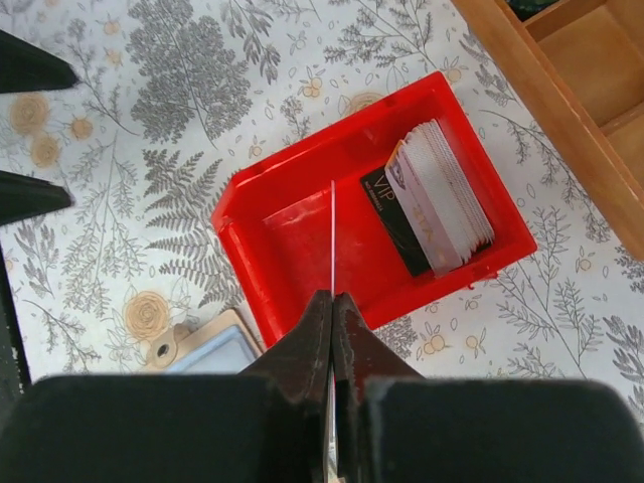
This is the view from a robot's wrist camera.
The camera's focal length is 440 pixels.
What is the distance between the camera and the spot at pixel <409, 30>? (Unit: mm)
342
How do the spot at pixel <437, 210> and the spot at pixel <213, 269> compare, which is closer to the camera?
spot at pixel <437, 210>
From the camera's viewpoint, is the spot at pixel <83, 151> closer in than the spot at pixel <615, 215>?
No
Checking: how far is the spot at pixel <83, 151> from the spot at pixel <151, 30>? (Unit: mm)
121
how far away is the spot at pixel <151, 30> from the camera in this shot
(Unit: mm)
383
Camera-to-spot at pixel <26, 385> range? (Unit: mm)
368
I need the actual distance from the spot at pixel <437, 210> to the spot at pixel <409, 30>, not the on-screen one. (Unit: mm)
165
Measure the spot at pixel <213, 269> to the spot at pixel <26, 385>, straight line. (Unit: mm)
190
